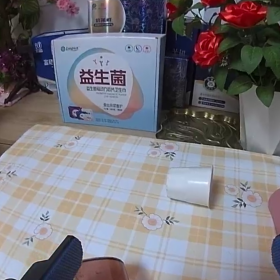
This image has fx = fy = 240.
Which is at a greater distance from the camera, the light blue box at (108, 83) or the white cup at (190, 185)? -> The light blue box
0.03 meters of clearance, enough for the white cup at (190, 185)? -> No
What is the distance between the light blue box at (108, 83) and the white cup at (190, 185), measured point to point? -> Approximately 34.2 centimeters
